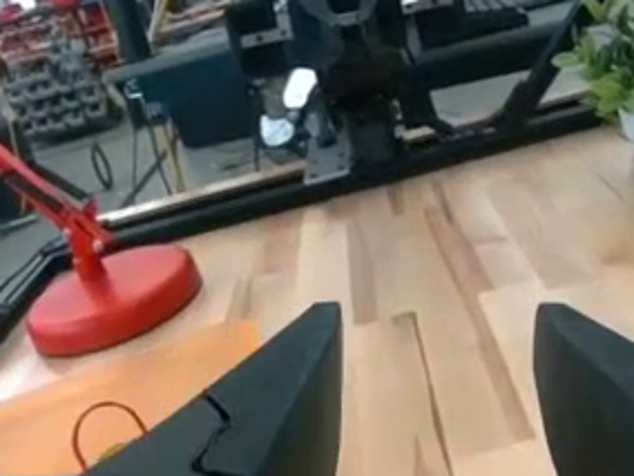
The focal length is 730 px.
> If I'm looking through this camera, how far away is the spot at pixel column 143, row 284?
About 45.1 cm.
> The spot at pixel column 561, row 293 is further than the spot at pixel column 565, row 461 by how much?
The gap is 26.1 cm.
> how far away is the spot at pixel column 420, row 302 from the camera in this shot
38.3 cm.
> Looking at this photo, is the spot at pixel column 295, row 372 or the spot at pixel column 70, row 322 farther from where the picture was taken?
The more distant is the spot at pixel column 70, row 322.
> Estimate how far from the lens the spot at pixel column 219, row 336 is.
Looks like 40.5 cm.
